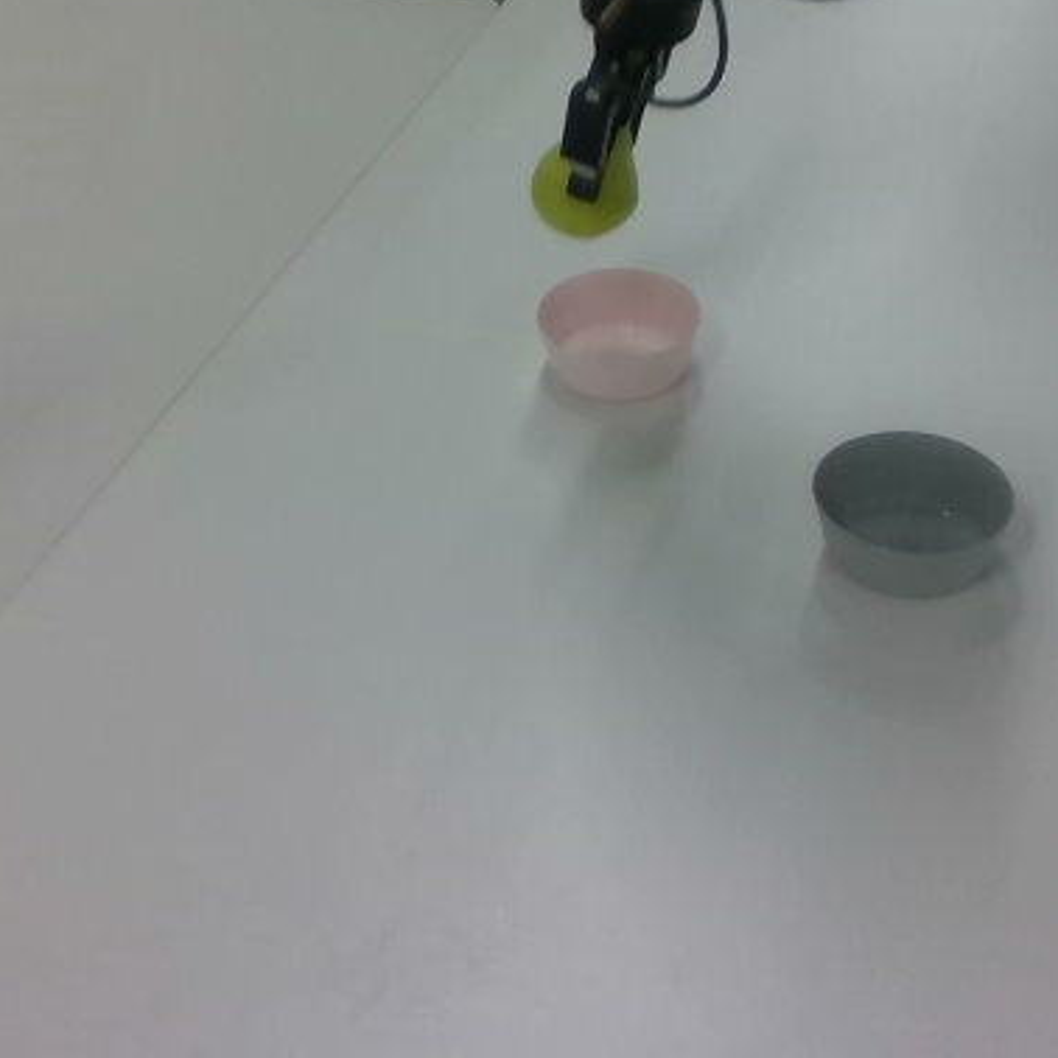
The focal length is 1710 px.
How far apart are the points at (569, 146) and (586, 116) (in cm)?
3.3
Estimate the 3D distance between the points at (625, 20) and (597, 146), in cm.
8.0
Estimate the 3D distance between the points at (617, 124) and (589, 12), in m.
0.076
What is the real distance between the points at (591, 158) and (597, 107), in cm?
4.2
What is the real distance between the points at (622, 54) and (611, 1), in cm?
3.5
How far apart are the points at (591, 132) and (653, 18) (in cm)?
7.9
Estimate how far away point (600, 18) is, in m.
1.035
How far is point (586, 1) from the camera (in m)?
1.042
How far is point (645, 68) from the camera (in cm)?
106.5
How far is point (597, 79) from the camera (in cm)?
104.5
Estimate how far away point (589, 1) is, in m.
1.039
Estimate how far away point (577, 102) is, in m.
1.040
